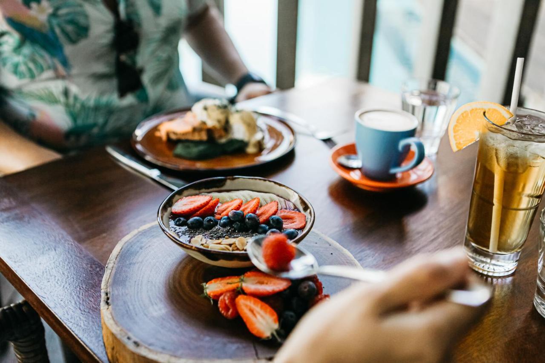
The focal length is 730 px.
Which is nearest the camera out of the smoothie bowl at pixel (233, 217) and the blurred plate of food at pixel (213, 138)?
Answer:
That's the smoothie bowl.
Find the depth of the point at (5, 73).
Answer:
I'd say 1.203 m.
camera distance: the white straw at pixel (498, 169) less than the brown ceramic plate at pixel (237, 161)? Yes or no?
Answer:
yes
